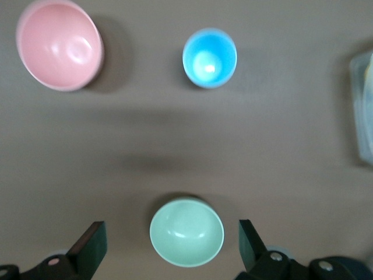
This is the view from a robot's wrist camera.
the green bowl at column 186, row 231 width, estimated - 5.3 in
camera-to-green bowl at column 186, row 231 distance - 17.7 in
